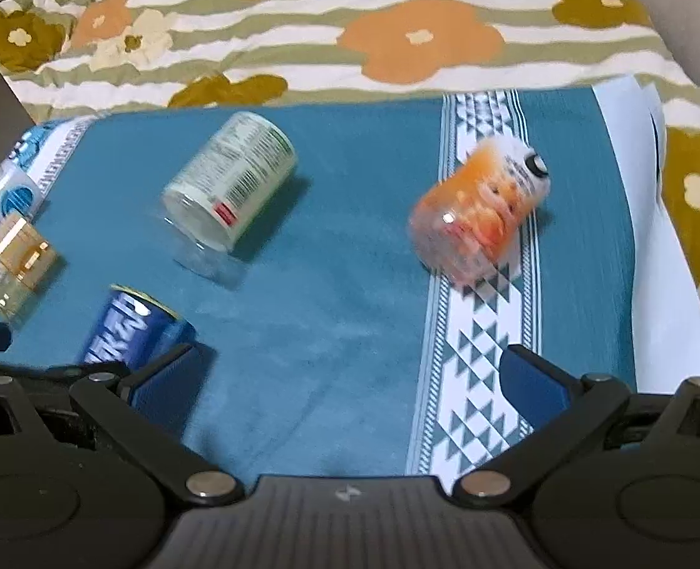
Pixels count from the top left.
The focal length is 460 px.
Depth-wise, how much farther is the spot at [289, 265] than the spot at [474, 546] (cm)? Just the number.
27.0
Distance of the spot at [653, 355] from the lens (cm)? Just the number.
20.2
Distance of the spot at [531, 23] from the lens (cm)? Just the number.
71.0
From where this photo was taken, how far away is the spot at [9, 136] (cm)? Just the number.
75.4
